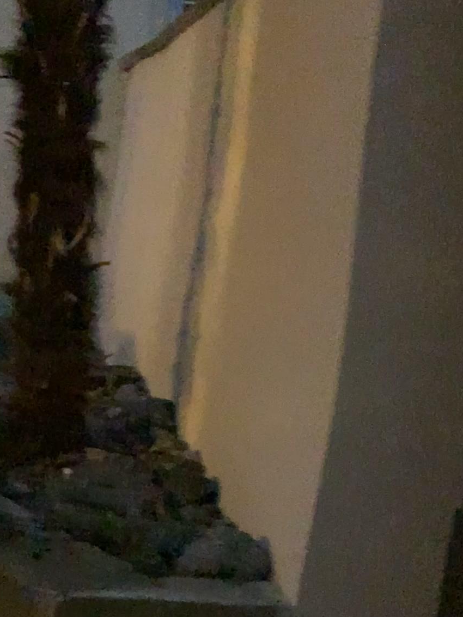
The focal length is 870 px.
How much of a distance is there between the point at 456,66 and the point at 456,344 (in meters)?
0.61

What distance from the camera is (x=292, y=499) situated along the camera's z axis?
2.34m

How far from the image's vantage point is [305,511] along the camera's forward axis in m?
2.21

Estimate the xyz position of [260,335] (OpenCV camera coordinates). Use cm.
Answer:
(9, 9, 273)

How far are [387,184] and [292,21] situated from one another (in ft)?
3.09

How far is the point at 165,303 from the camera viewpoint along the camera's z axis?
450 centimetres

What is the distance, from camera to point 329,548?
2068 mm

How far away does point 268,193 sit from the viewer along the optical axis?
2.84 metres

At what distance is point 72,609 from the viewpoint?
6.71 ft

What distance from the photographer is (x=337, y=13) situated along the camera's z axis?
2188 millimetres

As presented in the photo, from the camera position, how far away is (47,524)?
2448 mm

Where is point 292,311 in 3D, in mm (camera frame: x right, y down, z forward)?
(173, 9, 2470)

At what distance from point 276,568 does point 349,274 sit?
32.8 inches

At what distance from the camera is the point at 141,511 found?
2578 millimetres

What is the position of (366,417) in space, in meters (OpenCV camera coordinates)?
(0.32, 0.26, 2.04)

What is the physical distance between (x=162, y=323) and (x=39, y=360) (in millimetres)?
1525
